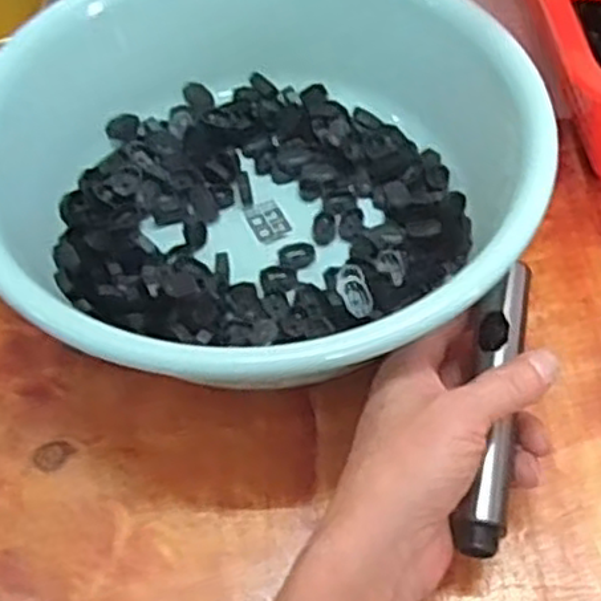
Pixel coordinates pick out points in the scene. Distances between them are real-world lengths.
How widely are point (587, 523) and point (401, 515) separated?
4.97 inches

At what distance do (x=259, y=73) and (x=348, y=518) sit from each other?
13.20 inches

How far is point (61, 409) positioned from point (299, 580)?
18.7 cm

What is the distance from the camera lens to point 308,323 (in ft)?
1.509

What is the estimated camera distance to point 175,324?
0.467 meters

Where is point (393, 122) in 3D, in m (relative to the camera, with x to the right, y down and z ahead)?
(0.060, -0.115, 0.561)

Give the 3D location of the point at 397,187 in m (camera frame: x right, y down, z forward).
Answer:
(0.059, -0.069, 0.527)

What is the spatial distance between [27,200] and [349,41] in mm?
223

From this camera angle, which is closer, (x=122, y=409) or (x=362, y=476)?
(x=362, y=476)

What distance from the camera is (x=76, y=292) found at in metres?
0.465

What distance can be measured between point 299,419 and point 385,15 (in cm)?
25.3

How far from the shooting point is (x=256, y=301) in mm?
492

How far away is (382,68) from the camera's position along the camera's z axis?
55.2 cm

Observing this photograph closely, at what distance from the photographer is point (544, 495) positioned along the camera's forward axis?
0.425 meters

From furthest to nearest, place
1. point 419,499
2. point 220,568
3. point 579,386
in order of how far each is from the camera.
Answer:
1. point 579,386
2. point 220,568
3. point 419,499

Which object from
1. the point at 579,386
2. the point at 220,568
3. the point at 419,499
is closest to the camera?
the point at 419,499

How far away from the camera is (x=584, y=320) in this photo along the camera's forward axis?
0.486 m

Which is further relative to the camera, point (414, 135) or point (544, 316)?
point (414, 135)

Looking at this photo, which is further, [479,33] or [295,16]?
[295,16]

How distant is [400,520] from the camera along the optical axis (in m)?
0.345

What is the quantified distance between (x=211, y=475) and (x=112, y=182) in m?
0.198

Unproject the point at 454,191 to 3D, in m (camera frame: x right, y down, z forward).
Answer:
(0.092, -0.065, 0.516)

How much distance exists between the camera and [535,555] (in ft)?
1.342
